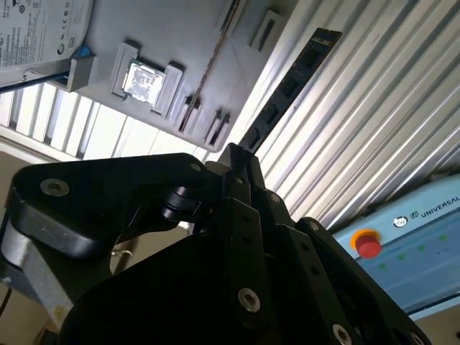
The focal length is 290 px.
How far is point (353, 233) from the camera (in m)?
0.362
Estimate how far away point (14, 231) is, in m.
0.068
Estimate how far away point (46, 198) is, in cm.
6.7
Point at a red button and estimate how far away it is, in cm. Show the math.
Location: (368, 246)
Edge pixels: (356, 246), (381, 246)
Apparent size = 381 - 356 = 25 px
Actual size ≈ 2.9 cm
Depth = focal length · actual size / apparent size = 290 · 2.9 / 25 = 33.6 cm
